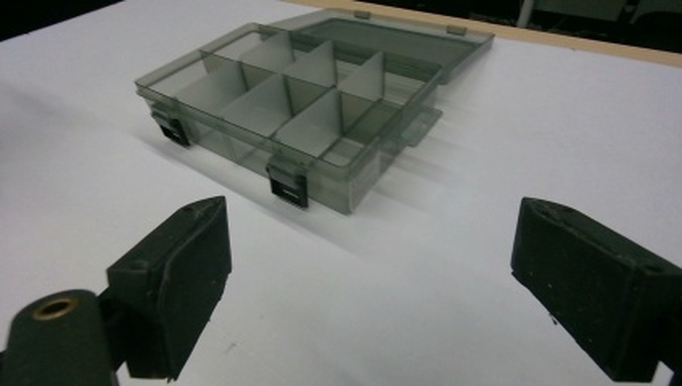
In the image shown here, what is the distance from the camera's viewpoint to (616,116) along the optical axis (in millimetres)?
267

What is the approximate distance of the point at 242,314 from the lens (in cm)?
17.4

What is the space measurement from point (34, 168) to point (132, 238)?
0.13m

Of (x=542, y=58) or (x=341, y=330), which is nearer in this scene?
(x=341, y=330)

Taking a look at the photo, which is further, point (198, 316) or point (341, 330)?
point (341, 330)

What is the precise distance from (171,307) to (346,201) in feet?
0.47

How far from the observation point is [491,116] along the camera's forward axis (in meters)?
0.28

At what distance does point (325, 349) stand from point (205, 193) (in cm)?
13.3

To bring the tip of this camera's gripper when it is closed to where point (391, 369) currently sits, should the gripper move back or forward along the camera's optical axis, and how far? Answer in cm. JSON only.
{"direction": "forward", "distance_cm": 4.0}

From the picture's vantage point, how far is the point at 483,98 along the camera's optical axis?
29.3cm

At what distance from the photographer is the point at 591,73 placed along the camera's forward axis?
0.31 meters

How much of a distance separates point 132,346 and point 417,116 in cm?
19.7

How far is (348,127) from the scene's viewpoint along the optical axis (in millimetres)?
254

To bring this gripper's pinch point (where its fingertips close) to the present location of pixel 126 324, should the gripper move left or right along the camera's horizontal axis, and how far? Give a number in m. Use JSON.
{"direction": "left", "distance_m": 0.047}

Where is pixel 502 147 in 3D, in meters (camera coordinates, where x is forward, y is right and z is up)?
(0.250, 0.116, 0.032)

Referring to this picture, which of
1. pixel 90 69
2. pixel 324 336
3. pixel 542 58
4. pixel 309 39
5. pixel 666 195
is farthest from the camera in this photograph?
pixel 90 69

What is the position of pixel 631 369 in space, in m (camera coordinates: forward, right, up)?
(0.065, 0.054, -0.033)

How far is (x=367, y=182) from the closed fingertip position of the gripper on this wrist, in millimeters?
104

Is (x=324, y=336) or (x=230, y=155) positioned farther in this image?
(x=230, y=155)

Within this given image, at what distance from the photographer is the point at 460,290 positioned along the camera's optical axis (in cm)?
17.6

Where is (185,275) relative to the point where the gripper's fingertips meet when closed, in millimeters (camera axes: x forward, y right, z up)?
(-44, -39, -10)

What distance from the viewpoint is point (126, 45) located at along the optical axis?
41.5 centimetres

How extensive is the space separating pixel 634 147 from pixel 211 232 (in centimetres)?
28.9

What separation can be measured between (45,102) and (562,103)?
0.47 meters

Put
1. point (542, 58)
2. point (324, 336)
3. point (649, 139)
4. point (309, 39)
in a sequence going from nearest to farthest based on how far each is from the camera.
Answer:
point (324, 336)
point (649, 139)
point (309, 39)
point (542, 58)

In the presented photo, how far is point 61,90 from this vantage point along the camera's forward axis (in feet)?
1.14

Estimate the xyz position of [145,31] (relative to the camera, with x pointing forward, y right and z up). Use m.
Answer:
(0.443, -0.249, 0.206)
